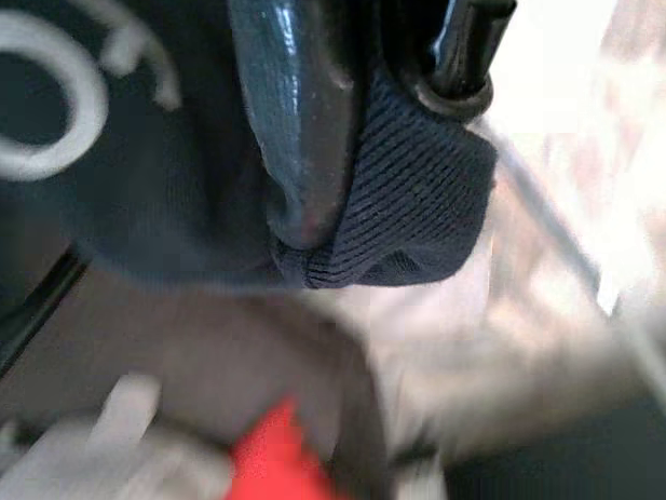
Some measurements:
Question: nearer the camera? the surface at (543,70) or the surface at (153,480)
Tell me briefly.
Answer: The closer one is the surface at (153,480).

Question: Based on this photo, what's the distance between the surface at (543,70) and the surface at (628,30)? Report lengths in mm. Tell me briefly.
Answer: Roughly 125 mm.

Question: Which one's nearer, the surface at (525,96) or the surface at (105,352)? Tell me briefly.
Answer: The surface at (105,352) is closer to the camera.

Question: Report the depth value at the surface at (132,413). Report lengths in mm. Tell me briefly.
Answer: It's roughly 533 mm from the lens.

Question: Compute the depth of the surface at (571,89) in camera coordinates. Report lengths in mm. Tell me briefly.
Answer: The surface at (571,89) sits about 705 mm away.

Question: Where along the depth axis is the surface at (628,30), counting from the camera? Report lengths in mm. Tell me briefly.
Answer: The depth is 651 mm.

